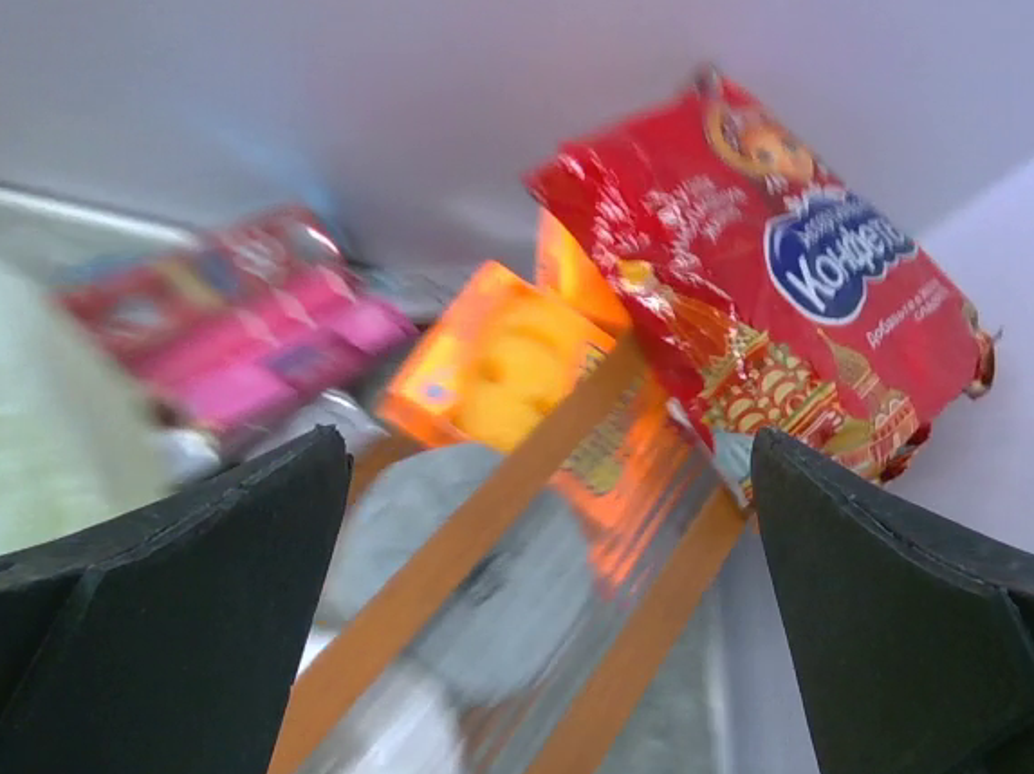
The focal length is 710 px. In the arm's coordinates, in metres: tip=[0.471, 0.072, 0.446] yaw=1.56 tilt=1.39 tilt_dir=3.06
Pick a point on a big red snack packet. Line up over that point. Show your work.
Big red snack packet: pixel (775, 271)
Spot straight below the gripper: (411, 579)
Offset right in the picture ≈ 0.140 m
Offset up in the picture ≈ 0.138 m
Picture right, in the arm's axes = (cos(yaw), sin(yaw)) = (cos(1.56), sin(1.56)) = (0.011, 1.000)
Picture up, in the arm's axes = (-sin(yaw), cos(yaw)) = (-1.000, 0.011)
Move = offset right × picture right + offset up × picture up = 0.140 × (0.011, 1.000) + 0.138 × (-1.000, 0.011) = (-0.136, 0.142) m
New position = tip + move = (0.471, 0.072) + (-0.136, 0.142) = (0.335, 0.214) m
Distance to move = √((-0.136)² + 0.142²) = 0.197 m
Lined up already (within 0.02 m)? 0.197 ≥ 0.02, so no
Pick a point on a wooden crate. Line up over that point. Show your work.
Wooden crate: pixel (504, 614)
Spot straight below the gripper: (411, 579)
Offset right in the picture ≈ 0.044 m
Offset up in the picture ≈ -0.007 m
Picture right, in the arm's axes = (cos(yaw), sin(yaw)) = (cos(1.56), sin(1.56)) = (0.011, 1.000)
Picture up, in the arm's axes = (-sin(yaw), cos(yaw)) = (-1.000, 0.011)
Move = offset right × picture right + offset up × picture up = 0.044 × (0.011, 1.000) + (-0.007) × (-1.000, 0.011) = (0.007, 0.044) m
New position = tip + move = (0.471, 0.072) + (0.007, 0.044) = (0.478, 0.116) m
Distance to move = √(0.007² + 0.044²) = 0.045 m
Lined up already (within 0.02 m)? 0.045 ≥ 0.02, so no
